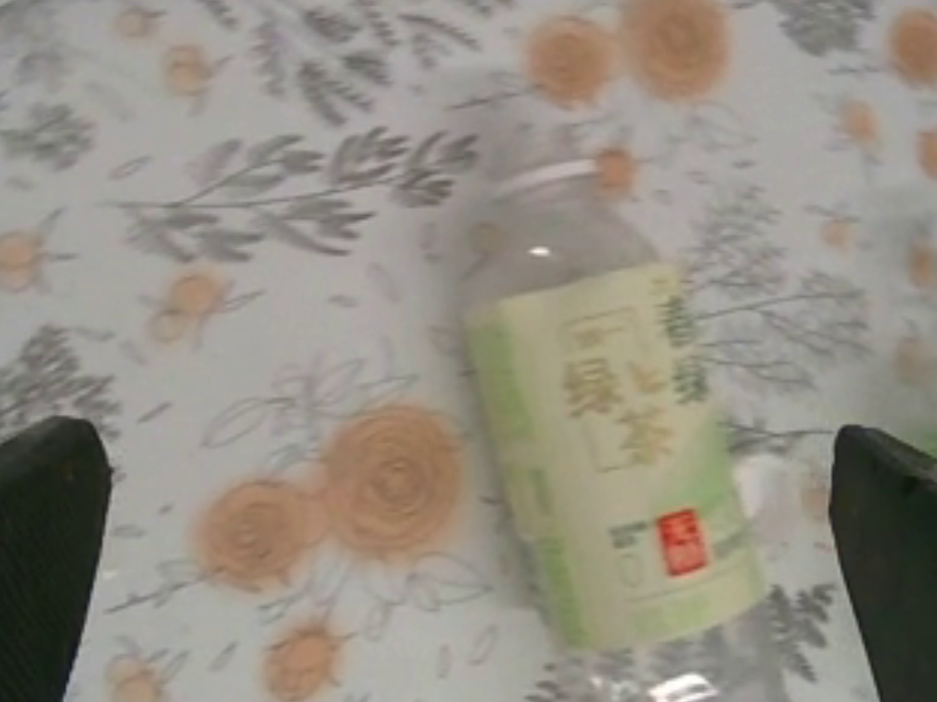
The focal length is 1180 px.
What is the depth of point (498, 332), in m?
0.327
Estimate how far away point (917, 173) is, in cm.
42.8
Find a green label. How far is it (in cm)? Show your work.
Location: (607, 432)
Endpoints: (567, 286), (665, 640)
Apparent size = sqrt((665 - 567)^2 + (640 - 286)^2) = 367 px
Actual size: about 9.7 cm
Depth = focal length * actual size / apparent size = 1180 * 9.7 / 367 = 31.2 cm
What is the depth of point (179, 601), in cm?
31.8
